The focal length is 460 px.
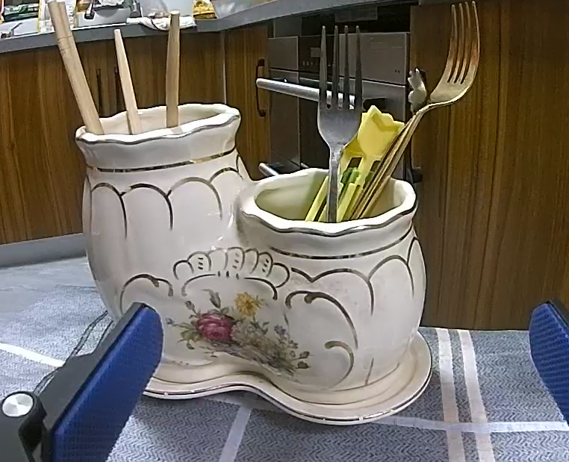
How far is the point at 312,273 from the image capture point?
0.609ft

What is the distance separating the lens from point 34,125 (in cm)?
135.6

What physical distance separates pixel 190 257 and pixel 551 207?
368 mm

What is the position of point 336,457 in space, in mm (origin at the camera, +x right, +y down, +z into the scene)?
(23, 115, 211)

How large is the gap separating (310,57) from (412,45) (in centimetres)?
34.5

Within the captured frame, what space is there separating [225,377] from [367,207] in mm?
118

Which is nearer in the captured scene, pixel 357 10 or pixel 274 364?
pixel 274 364

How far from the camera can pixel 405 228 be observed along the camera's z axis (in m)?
0.19

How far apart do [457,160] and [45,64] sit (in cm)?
134.5

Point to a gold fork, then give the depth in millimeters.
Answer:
[448, 80], 218 millimeters

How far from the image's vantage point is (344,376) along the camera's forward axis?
0.20 metres

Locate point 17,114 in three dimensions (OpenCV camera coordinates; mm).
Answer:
(-907, -357, 1319)

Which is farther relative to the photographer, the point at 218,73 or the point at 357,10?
the point at 218,73

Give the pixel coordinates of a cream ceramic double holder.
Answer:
(257, 281)

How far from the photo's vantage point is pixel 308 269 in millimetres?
186

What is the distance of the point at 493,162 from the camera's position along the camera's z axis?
1.545 feet

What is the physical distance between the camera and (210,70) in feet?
4.96

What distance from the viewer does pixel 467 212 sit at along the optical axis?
52.8 centimetres

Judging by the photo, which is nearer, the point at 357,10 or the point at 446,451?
the point at 446,451

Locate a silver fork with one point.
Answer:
(339, 95)
